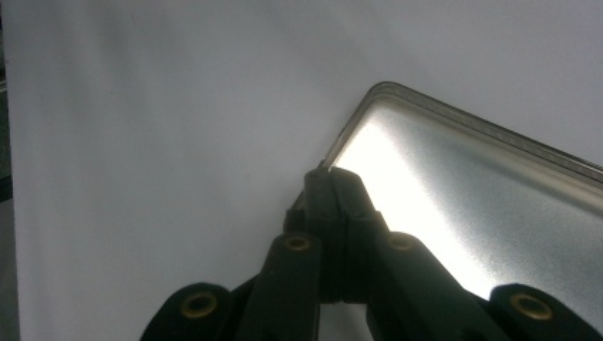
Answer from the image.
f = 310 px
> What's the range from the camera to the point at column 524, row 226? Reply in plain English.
That's 11 cm.
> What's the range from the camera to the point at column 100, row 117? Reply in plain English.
That's 14 cm.
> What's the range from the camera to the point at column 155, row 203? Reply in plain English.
That's 12 cm.
